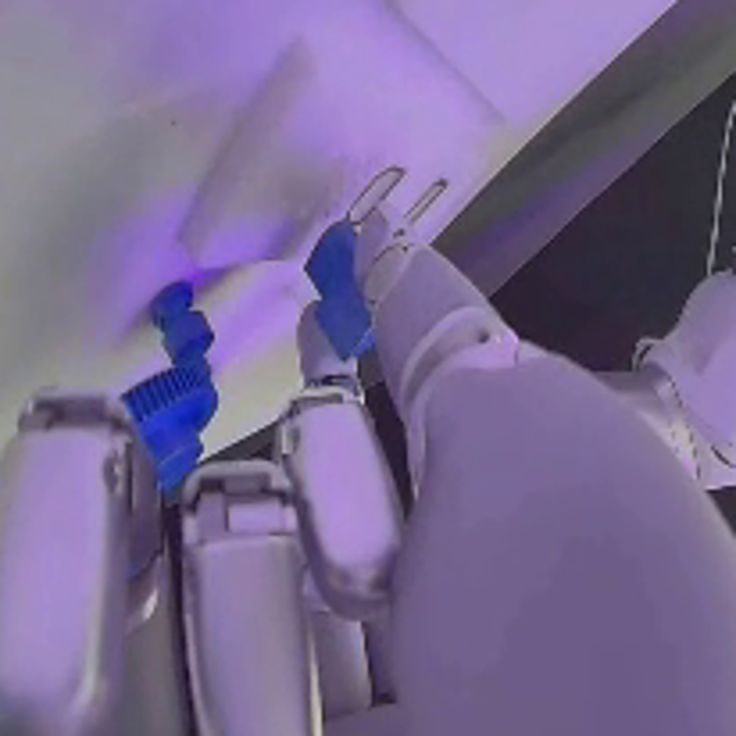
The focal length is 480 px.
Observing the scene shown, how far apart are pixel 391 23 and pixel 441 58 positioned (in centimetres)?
2.6

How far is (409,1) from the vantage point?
0.09 m

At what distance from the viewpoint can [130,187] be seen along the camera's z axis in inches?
3.62

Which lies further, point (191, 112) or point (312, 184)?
point (312, 184)

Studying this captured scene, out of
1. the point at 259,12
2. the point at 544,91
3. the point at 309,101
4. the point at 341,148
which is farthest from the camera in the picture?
the point at 544,91

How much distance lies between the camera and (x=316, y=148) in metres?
0.11

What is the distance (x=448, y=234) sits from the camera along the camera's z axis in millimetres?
274

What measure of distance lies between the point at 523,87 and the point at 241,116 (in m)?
0.11

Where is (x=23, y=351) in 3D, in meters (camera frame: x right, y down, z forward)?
(-0.083, -0.004, 0.101)

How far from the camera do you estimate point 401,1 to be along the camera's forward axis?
0.297 feet

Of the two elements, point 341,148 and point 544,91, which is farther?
point 544,91

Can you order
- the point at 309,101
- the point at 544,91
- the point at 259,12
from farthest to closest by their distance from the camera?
1. the point at 544,91
2. the point at 309,101
3. the point at 259,12

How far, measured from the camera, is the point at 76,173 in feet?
0.26

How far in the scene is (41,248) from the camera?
0.09 metres

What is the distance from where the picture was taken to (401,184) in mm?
158

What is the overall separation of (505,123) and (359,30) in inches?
4.04

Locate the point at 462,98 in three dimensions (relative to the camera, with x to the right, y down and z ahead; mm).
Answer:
(28, -70, 144)

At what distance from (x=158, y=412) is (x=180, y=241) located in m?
0.06

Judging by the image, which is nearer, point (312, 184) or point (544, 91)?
point (312, 184)

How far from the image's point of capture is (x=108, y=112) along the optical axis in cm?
7.4

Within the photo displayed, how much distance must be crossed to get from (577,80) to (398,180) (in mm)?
105

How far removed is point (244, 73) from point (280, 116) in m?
0.01

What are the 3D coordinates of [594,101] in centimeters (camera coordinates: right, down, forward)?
(12.5, -12.5, 24.1)
